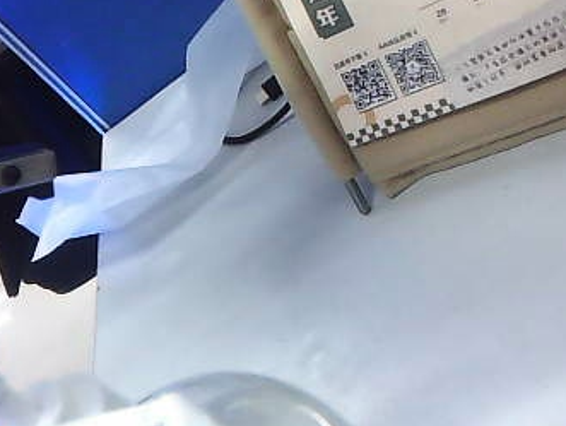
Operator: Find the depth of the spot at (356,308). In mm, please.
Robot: 311 millimetres
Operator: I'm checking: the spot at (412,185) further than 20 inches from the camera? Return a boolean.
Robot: false
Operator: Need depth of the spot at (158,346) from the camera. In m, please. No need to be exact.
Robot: 0.37 metres
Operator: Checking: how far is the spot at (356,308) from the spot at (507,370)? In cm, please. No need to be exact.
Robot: 7 centimetres
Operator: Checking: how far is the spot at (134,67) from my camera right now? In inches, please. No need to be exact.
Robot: 21 inches
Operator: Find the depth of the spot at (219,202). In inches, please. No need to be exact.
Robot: 16 inches
